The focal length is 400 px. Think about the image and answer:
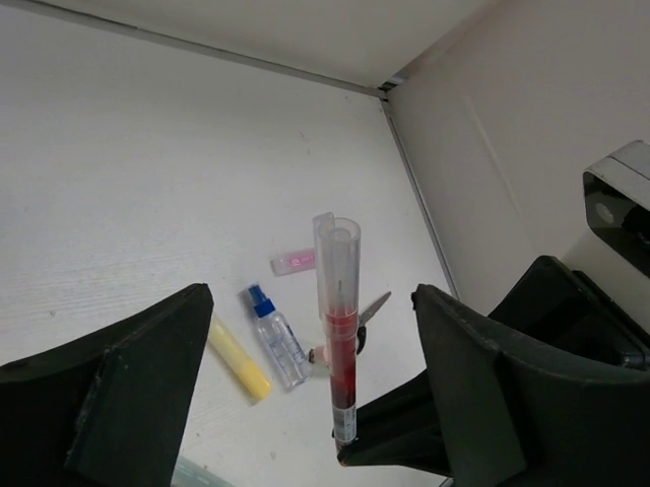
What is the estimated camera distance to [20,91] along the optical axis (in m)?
0.392

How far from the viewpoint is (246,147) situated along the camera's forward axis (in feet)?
1.840

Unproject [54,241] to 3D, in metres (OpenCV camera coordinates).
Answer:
(-0.257, -0.007, 0.369)

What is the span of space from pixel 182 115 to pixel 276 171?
5.80 inches

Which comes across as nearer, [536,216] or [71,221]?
[71,221]

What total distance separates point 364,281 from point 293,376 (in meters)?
0.209

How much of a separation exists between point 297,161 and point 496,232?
17.10 inches

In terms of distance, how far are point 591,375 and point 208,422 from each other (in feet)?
1.352

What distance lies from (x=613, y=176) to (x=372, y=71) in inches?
28.71

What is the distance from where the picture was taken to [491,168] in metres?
0.788

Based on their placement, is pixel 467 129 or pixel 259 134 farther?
pixel 467 129

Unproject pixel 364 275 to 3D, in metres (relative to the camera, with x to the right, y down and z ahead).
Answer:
(0.057, 0.042, 0.632)

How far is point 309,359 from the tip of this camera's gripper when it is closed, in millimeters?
375

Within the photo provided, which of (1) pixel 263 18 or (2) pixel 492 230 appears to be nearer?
(1) pixel 263 18

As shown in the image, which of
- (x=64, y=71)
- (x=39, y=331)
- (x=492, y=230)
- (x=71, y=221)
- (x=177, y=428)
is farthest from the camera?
(x=492, y=230)

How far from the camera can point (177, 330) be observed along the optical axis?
118 millimetres

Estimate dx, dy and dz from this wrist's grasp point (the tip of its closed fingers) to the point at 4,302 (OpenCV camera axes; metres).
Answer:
(-0.266, 0.029, 0.181)

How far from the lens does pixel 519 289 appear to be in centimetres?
17.8

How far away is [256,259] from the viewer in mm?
510

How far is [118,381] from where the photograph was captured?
0.086 meters

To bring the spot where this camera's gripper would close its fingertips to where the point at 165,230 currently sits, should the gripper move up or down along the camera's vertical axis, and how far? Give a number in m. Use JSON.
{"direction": "up", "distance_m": 0.037}

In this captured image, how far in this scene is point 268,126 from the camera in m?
0.604

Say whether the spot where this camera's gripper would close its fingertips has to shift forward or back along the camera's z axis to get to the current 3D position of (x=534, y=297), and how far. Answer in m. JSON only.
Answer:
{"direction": "forward", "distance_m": 0.022}

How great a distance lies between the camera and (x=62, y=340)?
0.348m

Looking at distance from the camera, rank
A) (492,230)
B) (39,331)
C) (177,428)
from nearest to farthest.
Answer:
(177,428) → (39,331) → (492,230)

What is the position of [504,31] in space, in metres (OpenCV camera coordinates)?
(0.333, -0.410, 0.742)

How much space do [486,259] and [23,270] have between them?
75.2cm
